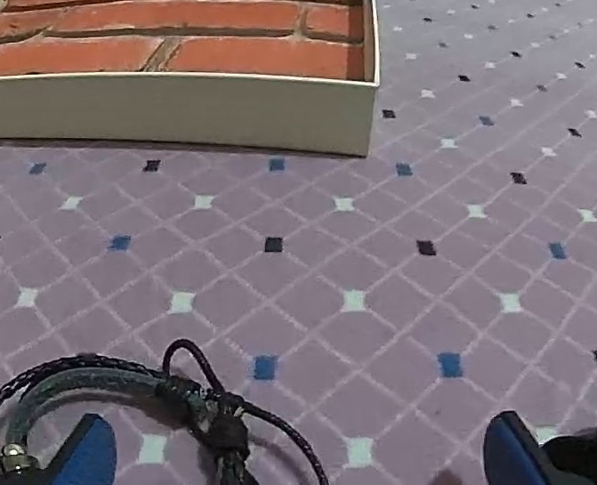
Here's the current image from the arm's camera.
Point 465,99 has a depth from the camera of 29 centimetres.
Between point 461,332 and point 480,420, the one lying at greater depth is point 461,332.
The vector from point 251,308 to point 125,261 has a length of 5 centimetres.
